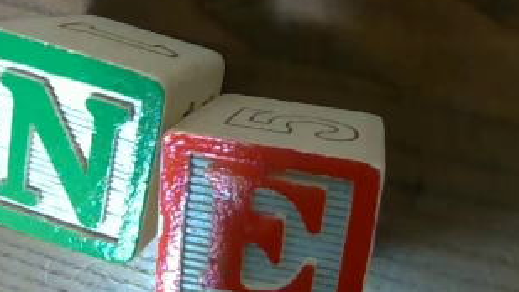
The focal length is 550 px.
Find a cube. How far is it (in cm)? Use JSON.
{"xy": [271, 161], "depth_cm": 7.1}
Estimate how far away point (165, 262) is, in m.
0.078
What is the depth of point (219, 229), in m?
0.075
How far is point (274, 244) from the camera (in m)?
0.074
